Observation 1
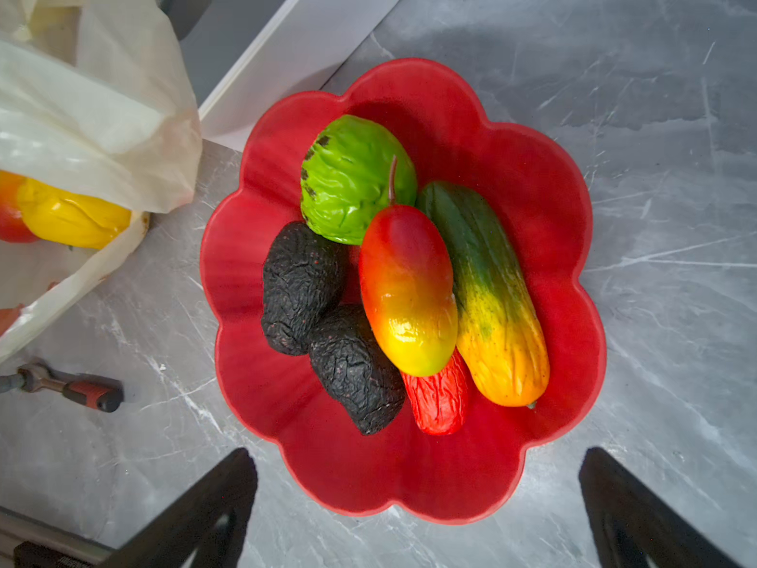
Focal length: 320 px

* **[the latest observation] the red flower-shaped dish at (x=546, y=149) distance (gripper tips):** 0.143 metres
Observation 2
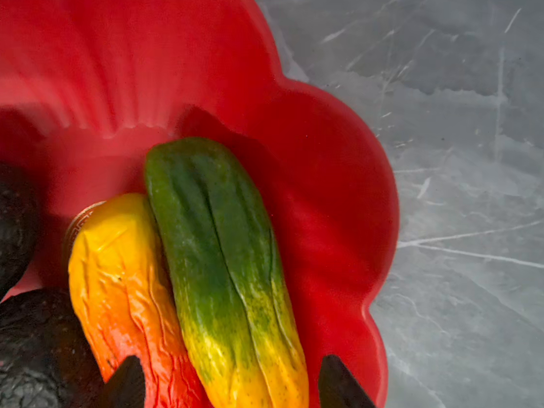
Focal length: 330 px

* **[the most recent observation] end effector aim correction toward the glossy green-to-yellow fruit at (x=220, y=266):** 0.005 metres to the left, 0.006 metres up
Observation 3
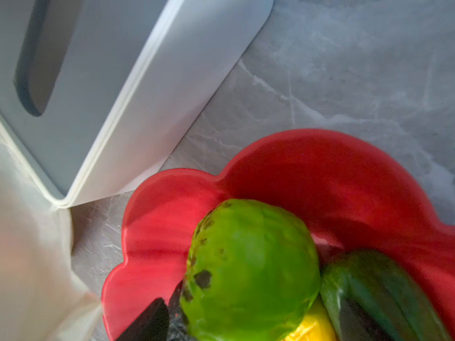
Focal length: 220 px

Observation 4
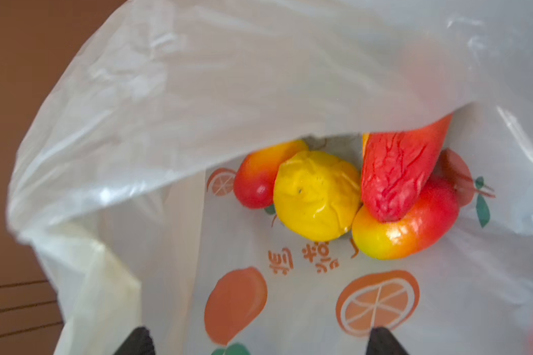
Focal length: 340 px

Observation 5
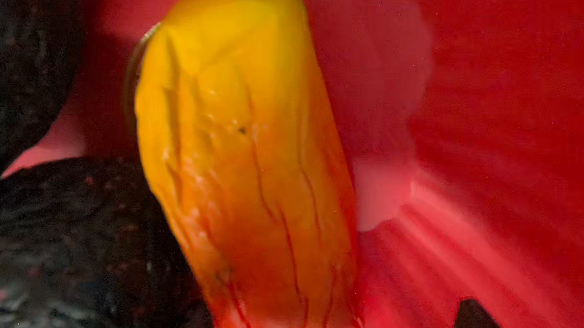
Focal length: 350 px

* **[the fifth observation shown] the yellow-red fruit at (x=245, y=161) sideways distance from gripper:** 0.019 metres to the left
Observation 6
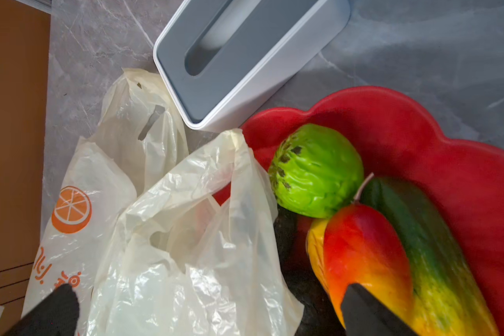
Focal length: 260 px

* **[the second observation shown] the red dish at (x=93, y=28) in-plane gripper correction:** 0.053 metres to the left, 0.081 metres up
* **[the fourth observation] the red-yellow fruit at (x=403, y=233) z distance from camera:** 0.231 metres
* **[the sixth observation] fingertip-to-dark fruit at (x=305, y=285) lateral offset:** 0.076 metres to the right
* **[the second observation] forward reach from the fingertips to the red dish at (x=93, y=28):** 0.077 metres
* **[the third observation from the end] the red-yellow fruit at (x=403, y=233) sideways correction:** 0.096 metres to the right
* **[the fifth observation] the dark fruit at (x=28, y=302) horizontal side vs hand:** left
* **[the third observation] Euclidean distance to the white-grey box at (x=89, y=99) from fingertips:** 0.126 metres
